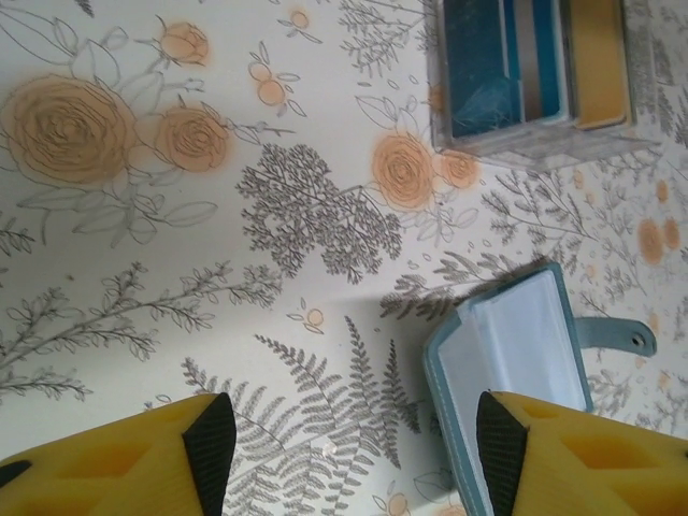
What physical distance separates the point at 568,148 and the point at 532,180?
0.039 m

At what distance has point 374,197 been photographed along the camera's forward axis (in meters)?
0.210

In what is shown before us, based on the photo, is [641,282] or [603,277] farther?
[641,282]

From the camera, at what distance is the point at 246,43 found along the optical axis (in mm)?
183

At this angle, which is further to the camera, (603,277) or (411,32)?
(603,277)

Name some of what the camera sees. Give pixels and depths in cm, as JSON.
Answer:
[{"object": "blue card", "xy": [478, 59], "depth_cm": 22.1}, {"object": "holder", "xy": [538, 133], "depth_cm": 21.3}, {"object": "yellow-orange card", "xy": [597, 55], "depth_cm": 21.6}, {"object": "dark teal folding wallet", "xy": [516, 371], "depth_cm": 23.6}]

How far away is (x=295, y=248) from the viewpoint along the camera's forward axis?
18.6 cm

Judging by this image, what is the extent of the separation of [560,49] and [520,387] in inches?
7.04

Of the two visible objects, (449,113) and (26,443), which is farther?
(449,113)

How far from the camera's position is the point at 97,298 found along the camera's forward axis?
0.478 feet

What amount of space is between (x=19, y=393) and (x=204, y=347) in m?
0.058

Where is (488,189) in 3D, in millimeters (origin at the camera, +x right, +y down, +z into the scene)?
(85, -42, 253)

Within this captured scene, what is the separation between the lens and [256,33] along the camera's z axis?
0.186 metres

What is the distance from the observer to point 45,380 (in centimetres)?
13.6

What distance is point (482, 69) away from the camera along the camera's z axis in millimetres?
220

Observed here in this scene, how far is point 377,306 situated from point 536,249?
13.1 cm

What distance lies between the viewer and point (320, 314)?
0.189 m

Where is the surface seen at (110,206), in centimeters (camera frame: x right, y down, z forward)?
(-8.6, -1.9, 15.1)
